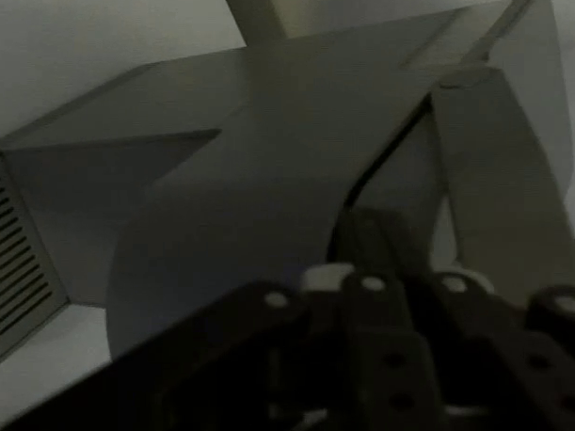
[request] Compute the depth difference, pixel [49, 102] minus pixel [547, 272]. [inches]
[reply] 11.3 in
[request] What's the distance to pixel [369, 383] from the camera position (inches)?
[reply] 3.7 in
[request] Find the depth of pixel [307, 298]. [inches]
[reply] 5.2 in
